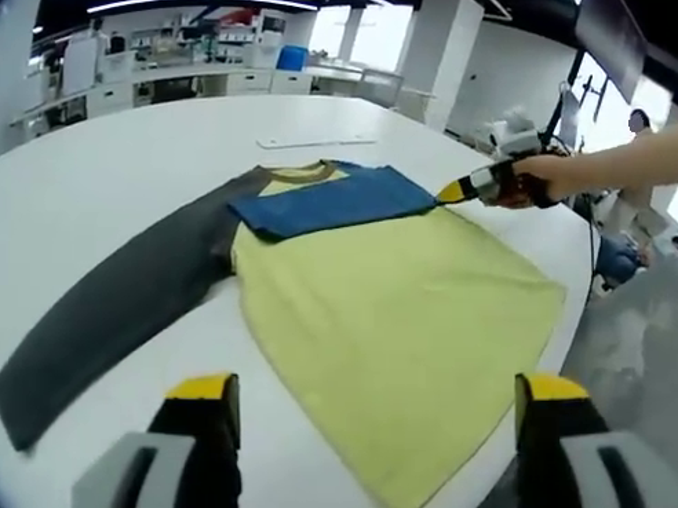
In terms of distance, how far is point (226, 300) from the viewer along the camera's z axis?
240mm

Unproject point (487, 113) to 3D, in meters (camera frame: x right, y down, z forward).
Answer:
(2.651, -2.624, 4.402)

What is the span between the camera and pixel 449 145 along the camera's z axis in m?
0.853

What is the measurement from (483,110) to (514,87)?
0.801 metres

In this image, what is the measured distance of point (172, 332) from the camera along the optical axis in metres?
0.203

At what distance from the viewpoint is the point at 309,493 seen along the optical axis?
13.2cm

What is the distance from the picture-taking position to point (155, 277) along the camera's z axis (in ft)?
0.788

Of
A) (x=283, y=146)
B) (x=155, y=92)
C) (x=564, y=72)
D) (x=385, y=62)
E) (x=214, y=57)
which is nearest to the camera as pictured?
(x=283, y=146)

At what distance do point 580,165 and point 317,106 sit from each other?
848 millimetres

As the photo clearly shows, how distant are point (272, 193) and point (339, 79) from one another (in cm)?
283.3

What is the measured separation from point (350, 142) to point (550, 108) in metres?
5.008

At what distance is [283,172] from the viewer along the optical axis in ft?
1.432

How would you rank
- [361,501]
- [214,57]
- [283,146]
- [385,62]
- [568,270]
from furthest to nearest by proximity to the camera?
[385,62] → [214,57] → [283,146] → [568,270] → [361,501]

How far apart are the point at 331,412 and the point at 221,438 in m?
0.122

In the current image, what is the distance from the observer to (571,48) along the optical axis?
2.752 metres

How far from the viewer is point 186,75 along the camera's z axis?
1763 millimetres

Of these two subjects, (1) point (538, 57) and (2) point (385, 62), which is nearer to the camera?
(1) point (538, 57)

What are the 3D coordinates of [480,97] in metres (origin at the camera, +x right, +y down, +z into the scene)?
(2.539, -2.961, 4.379)

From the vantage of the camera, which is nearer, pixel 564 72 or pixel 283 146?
pixel 283 146

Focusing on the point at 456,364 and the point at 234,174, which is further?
the point at 234,174

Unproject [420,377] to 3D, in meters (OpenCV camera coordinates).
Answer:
(0.063, 0.098, 0.208)

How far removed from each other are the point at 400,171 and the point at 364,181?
12.7 cm

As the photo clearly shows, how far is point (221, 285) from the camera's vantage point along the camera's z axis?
25.2cm
